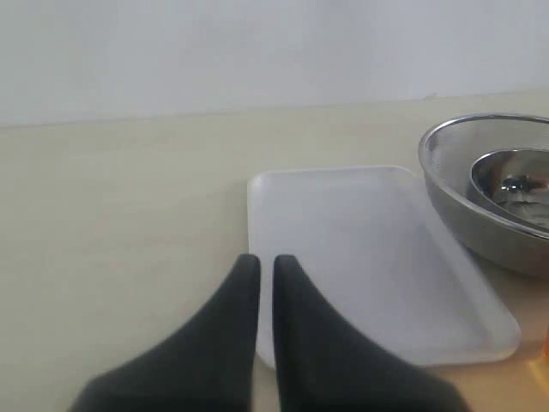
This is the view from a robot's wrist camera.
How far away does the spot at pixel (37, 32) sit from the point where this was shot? 0.588 m
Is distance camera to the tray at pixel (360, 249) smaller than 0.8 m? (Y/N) Y
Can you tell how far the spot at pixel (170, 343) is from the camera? 0.068 m
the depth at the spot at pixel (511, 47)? 0.666 m
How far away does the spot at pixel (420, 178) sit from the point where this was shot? 0.505 m
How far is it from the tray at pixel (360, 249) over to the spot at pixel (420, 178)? 0.155 m
